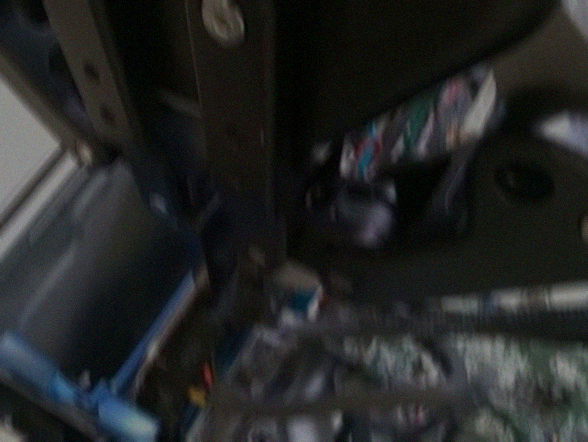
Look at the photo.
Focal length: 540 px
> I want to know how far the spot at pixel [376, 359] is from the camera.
28.9 centimeters, roughly.
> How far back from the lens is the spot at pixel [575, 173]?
I'd say 6.6 centimeters.
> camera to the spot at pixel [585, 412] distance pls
Somewhere near 28.7 centimeters.
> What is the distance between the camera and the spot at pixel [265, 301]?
Roughly 13.8 centimeters from the viewpoint.
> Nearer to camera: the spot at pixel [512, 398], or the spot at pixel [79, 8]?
The spot at pixel [79, 8].
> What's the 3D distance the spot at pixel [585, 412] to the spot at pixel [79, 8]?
Estimated: 31.1 centimeters.
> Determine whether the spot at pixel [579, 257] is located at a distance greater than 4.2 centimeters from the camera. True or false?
True.
